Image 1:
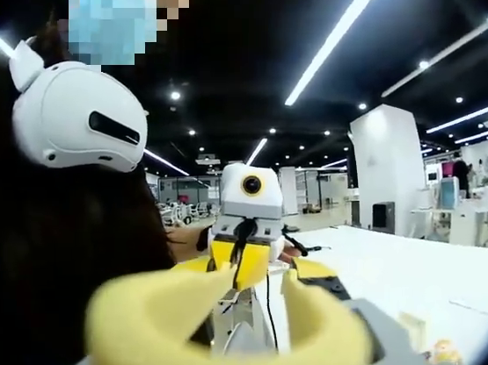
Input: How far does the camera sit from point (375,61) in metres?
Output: 1.67 m
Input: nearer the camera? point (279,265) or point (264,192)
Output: Point (264,192)
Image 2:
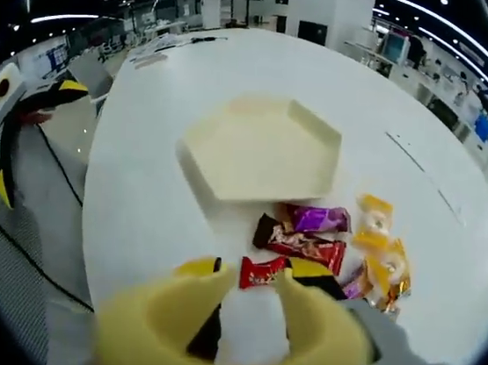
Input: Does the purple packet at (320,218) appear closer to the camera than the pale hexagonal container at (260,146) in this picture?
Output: Yes
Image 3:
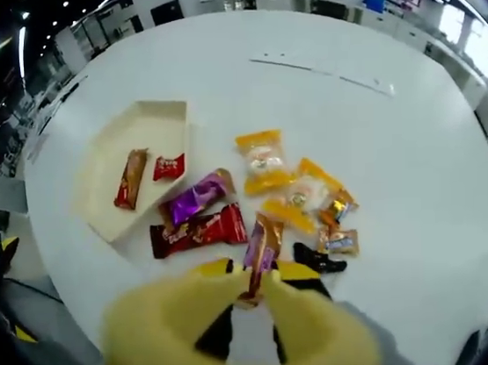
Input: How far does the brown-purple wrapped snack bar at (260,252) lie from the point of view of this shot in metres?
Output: 0.12 m
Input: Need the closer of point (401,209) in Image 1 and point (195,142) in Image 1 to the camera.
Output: Point (401,209) in Image 1
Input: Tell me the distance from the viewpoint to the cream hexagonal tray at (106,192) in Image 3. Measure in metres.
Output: 0.21 m
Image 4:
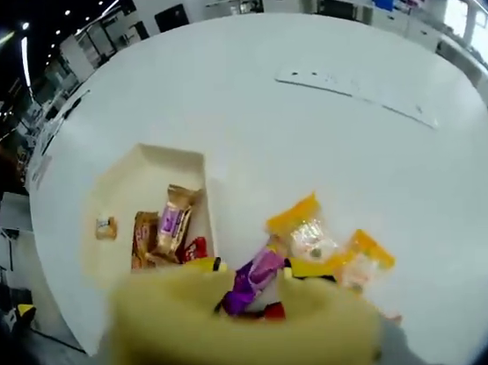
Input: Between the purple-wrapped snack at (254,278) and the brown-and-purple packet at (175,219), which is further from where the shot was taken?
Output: The brown-and-purple packet
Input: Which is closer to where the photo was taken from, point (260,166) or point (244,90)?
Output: Point (260,166)
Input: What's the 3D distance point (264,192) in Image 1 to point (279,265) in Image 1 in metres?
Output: 0.90 m
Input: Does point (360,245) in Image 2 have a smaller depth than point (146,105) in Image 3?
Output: Yes
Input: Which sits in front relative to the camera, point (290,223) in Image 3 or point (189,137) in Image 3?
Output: Point (290,223) in Image 3
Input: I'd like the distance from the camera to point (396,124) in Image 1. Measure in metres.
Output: 2.28 m
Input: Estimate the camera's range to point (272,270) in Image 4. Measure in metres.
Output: 0.13 m
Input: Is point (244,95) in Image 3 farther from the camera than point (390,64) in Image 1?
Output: No
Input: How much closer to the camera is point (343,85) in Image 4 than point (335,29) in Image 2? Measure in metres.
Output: 1.40 m
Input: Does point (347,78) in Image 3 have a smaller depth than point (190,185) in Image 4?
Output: No
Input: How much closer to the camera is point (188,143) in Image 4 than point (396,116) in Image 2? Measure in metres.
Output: 0.13 m
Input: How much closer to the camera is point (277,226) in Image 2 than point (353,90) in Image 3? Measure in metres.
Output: 0.07 m
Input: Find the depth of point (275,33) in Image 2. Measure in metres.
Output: 1.09 m
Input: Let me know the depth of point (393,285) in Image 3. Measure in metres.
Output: 0.12 m
